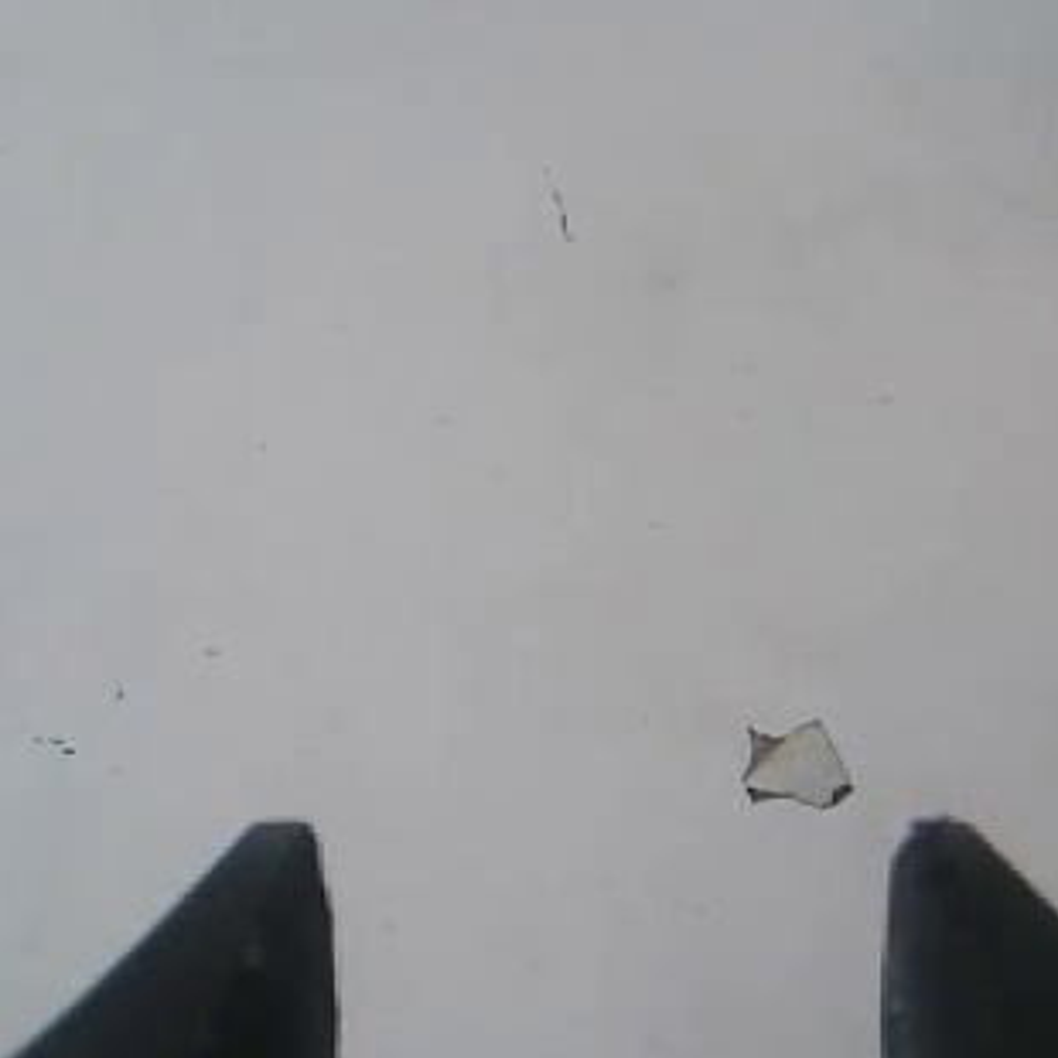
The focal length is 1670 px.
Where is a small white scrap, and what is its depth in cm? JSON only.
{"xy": [793, 766], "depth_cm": 31.8}
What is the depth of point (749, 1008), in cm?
27.5
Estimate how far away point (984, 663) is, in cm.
34.3
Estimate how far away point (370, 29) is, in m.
0.574
